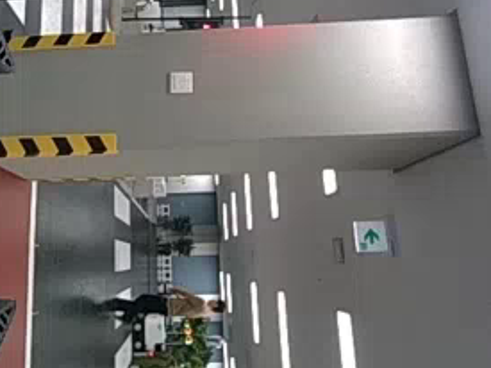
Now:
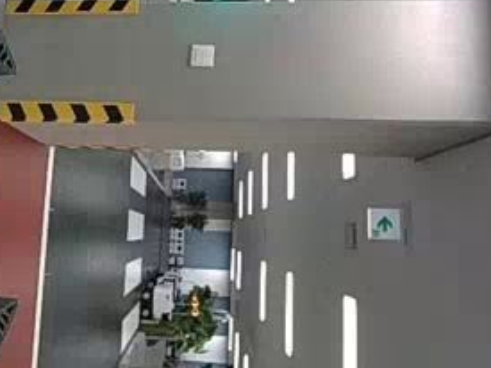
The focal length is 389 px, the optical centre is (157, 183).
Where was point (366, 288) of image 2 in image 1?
[360, 302]
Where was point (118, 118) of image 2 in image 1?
[101, 149]
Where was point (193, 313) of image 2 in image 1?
[187, 341]
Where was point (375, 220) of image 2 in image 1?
[362, 233]
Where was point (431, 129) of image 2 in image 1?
[407, 141]
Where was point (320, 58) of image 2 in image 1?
[295, 78]
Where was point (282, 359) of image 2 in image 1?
out of view
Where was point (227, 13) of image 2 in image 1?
[203, 40]
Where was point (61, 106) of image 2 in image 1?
[42, 140]
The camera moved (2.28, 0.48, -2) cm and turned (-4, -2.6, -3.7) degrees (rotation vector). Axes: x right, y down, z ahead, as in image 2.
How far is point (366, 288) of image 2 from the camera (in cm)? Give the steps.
Same point in image 1: (360, 302)
Lens distortion: small
Corrected for the turn = (360, 302) rotated by (4, 2.6, 3.7) degrees = (371, 289)
Disparity in x = 371 - 366 = 5 px, too small to triangulate
Depth ≈ 347.8 cm
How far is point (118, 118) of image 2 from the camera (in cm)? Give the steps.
Same point in image 1: (101, 149)
Lens distortion: small
Corrected for the turn = (101, 149) rotated by (4, 2.6, 3.7) degrees = (122, 119)
Disparity in x = 122 - 118 = 4 px, too small to triangulate
Depth ≈ 216.3 cm
